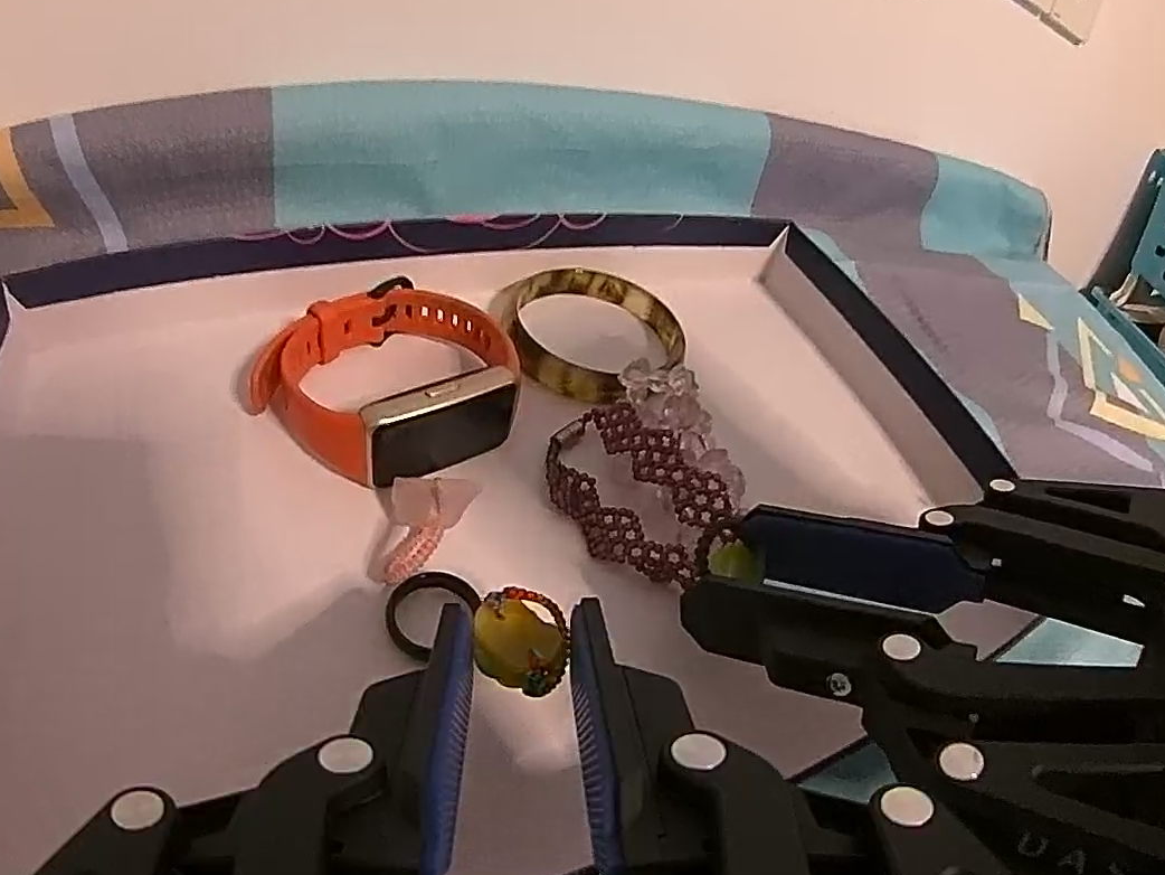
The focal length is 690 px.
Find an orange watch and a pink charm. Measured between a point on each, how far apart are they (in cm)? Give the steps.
Orange watch: at (438, 425), depth ≈ 16.8 cm
Pink charm: at (426, 506), depth ≈ 16.3 cm
Offset across the image ≈ 2.0 cm
Depth offset = 16.8 − 16.3 = 0.5 cm
Straight-line distance = √(offset across the image² + depth offset²) = √(2.0² + 0.5²) = 2.1 cm
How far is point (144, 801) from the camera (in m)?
0.065
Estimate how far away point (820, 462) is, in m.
0.212
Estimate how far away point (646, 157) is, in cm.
31.1
